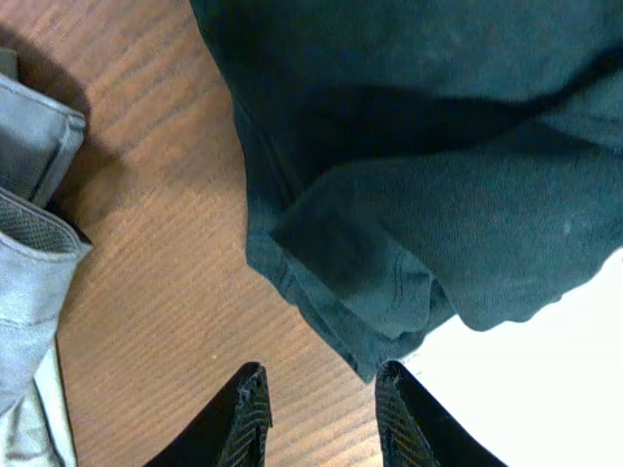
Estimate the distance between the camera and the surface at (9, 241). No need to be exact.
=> About 14 cm.
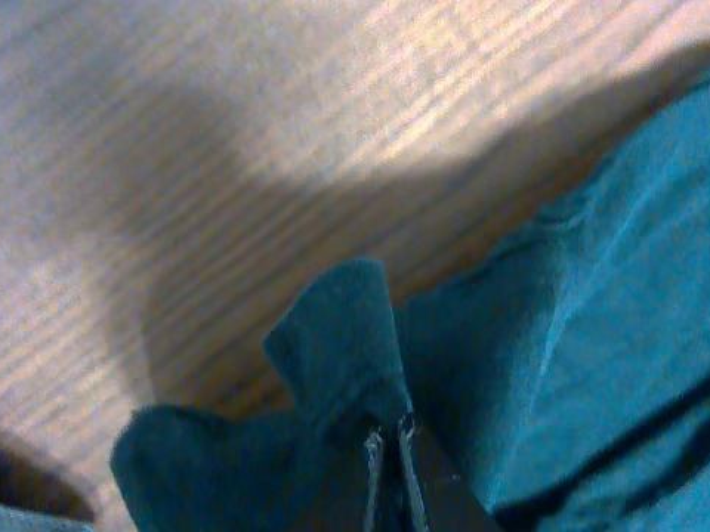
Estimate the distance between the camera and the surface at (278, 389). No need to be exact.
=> About 20 cm.
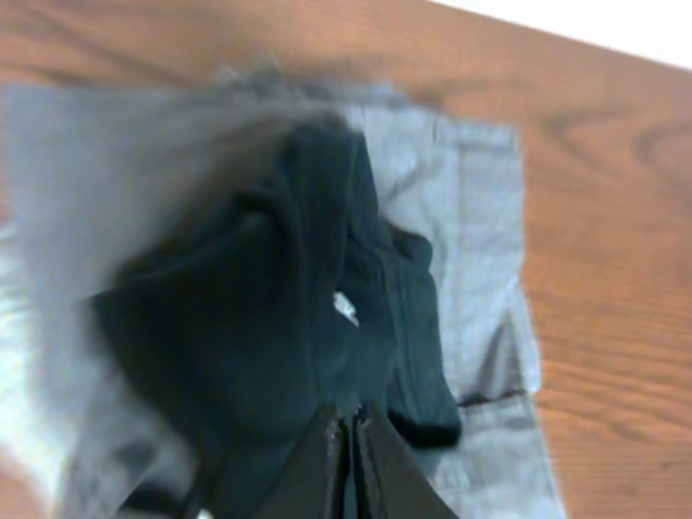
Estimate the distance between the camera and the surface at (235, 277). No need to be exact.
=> About 19 cm.
